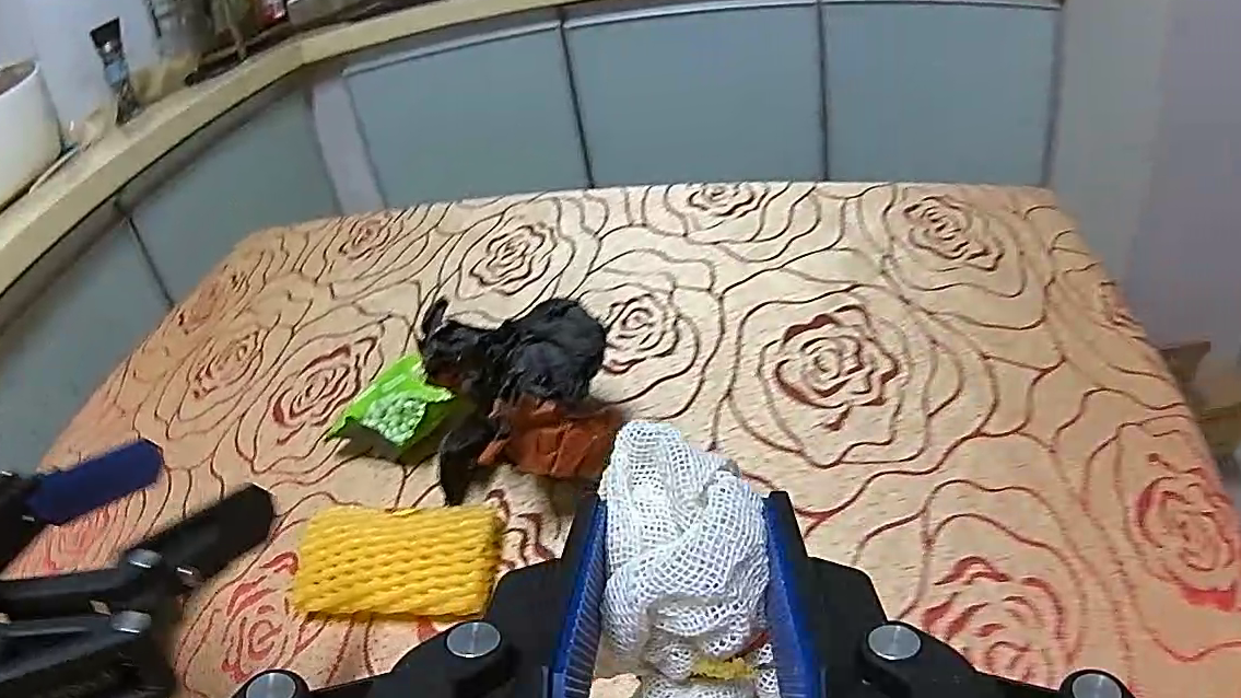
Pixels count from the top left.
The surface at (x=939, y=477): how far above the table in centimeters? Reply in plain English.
It's 0.0cm up.
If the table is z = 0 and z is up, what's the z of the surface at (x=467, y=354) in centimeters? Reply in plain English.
Its height is 5.9cm.
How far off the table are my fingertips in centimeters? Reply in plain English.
The tips are 8.2cm up.
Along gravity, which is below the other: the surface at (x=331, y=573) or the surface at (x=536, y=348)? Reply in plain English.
It's the surface at (x=331, y=573).
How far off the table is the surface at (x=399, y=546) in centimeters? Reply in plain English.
Its height is 1.7cm.
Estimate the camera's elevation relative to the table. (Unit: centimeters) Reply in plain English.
It's 19.1cm up.
